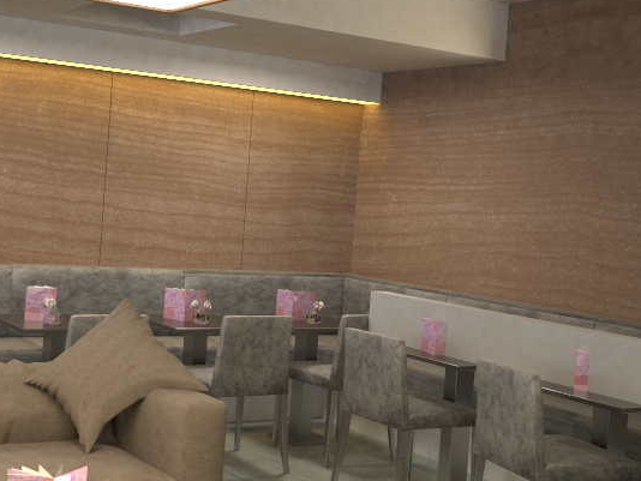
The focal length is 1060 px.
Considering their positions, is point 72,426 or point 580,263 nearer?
point 72,426

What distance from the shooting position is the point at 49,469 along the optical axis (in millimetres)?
3355

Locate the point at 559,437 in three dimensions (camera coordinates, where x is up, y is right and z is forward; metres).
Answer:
(-0.77, 0.93, 4.29)

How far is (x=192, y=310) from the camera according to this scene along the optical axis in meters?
5.45

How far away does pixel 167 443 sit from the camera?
3.54 metres

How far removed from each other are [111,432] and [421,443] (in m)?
2.36

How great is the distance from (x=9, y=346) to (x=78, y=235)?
896mm

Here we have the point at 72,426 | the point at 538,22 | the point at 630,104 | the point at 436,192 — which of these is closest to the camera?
the point at 72,426

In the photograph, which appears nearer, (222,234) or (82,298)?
(82,298)

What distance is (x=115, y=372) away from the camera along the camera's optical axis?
3.67 meters

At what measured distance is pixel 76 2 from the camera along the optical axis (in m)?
4.96

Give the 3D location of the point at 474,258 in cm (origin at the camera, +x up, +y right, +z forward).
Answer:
(-10, 88, 620)

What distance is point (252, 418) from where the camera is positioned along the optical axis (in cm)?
625

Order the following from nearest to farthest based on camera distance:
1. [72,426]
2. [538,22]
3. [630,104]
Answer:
[72,426] < [630,104] < [538,22]

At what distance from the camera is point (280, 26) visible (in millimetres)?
5314

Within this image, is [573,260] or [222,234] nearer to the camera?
[573,260]

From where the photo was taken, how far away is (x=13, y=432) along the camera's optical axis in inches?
142

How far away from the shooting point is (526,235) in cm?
588

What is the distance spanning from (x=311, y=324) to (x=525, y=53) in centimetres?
190

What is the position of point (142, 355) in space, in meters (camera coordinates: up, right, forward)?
(-0.41, -0.63, 3.71)

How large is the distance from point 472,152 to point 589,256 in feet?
3.44

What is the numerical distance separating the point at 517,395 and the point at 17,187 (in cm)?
314

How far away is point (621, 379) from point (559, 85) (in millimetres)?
2092
